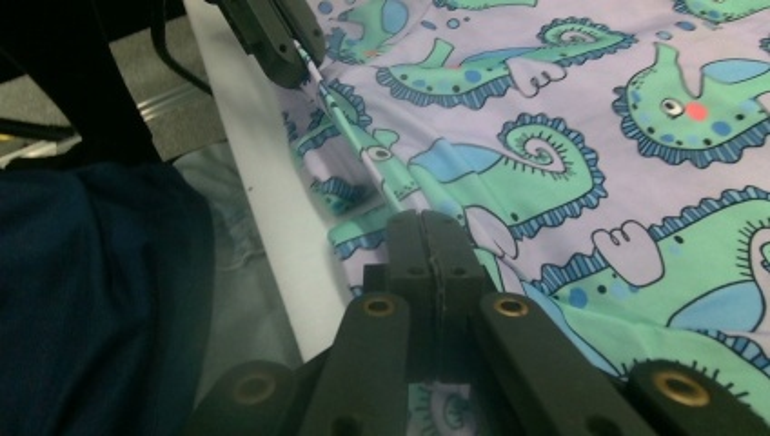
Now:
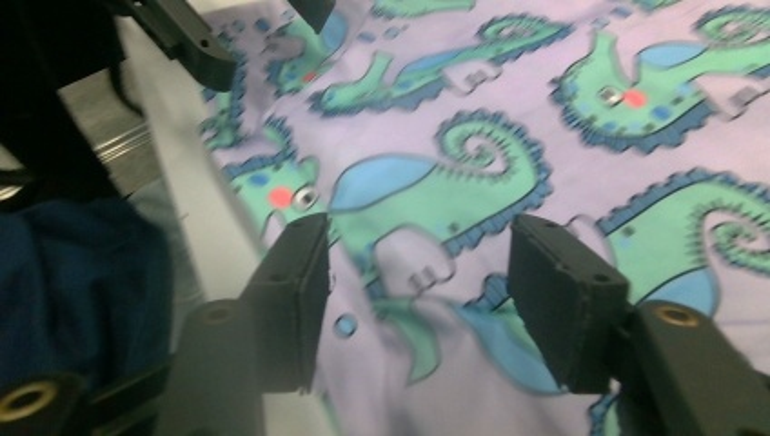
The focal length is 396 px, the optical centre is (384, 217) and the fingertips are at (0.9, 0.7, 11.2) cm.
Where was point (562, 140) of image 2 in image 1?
[619, 148]
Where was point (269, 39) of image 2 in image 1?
[331, 20]
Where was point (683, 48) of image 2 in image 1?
[748, 64]
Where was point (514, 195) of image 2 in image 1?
[571, 194]
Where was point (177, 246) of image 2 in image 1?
[219, 215]
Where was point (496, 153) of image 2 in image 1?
[555, 156]
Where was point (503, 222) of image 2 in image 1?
[561, 217]
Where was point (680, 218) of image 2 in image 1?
[730, 233]
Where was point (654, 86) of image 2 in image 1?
[716, 101]
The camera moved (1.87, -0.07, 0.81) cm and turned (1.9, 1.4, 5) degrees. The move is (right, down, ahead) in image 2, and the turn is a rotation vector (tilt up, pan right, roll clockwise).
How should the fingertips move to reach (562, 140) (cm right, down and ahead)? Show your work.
Same point in image 1: (619, 148)
Lens distortion: small
Without the rotation = (619, 148) rotated by (-1.9, -1.4, -5) degrees = (599, 143)
Disparity in x = 599 - 562 = 37 px
Pixels from centre = 599 - 384 = 215 px
Depth = (focal length * move right - pixels from centre * move ahead) / disparity = (396 * 1.87 - 215 * 0.81) / 37 = (740.52 - 174.15) / 37 = 566.37 / 37 = 15.3 cm
Right of the camera = (x - centre x) * depth / focal length = (562 - 384) * 15.3 / 396 = 6.9 cm
Down from the camera = (y - centre y) * depth / focal length = (140 - 217) * 15.3 / 396 = -3.0 cm
From the fingertips = (right, down, depth) - fingertips = (6.9, -3.0, 15.3) - (0.9, 0.7, 11.2) = (6.0, -3.7, 4.1) cm
Between the fingers? no
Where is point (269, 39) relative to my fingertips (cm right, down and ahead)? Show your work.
Same point in image 1: (331, 20)
Lens distortion: small
Without the rotation = (331, 20) rotated by (-1.9, -1.4, -5) degrees = (306, 41)
Disparity in x = 306 - 269 = 37 px
Pixels from centre = 306 - 384 = -78 px
Depth = (focal length * move right - pixels from centre * move ahead) / disparity = (396 * 1.87 - (-78) * 0.81) / 37 = (740.52 - (-63.18)) / 37 = 803.7 / 37 = 21.7 cm
Right of the camera = (x - centre x) * depth / focal length = (269 - 384) * 21.7 / 396 = -6.3 cm
Down from the camera = (y - centre y) * depth / focal length = (39 - 217) * 21.7 / 396 = -9.8 cm
From the fingertips = (right, down, depth) - fingertips = (-6.3, -9.8, 21.7) - (0.9, 0.7, 11.2) = (-7.2, -10.5, 10.5) cm
Between the fingers? no
